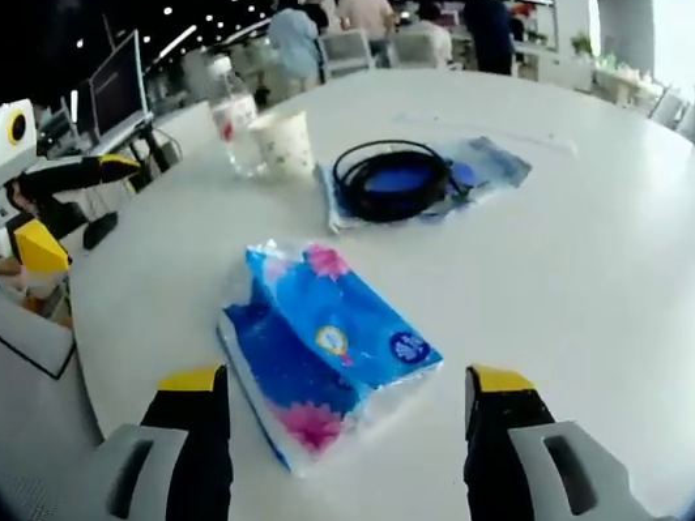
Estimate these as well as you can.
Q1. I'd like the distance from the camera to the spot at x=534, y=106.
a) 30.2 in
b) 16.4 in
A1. b)

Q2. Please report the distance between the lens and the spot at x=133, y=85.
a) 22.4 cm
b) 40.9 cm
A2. b)

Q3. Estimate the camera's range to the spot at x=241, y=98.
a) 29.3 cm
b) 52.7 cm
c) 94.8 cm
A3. a)

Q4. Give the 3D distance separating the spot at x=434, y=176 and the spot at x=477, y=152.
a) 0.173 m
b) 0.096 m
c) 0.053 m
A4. b)

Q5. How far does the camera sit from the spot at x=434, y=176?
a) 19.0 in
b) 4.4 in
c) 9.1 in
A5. c)

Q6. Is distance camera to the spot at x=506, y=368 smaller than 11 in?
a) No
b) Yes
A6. b)

